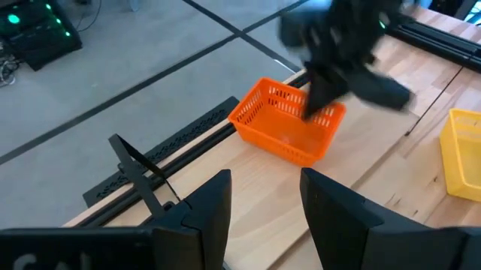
Q: Determine the left-right offset of the red-orange basket at x=285, y=123 from the fingertips.
A: Right 6.7 cm.
Q: gripper pushed 60 cm where it points... still short of the red-orange basket at x=285, y=123?
A: No.
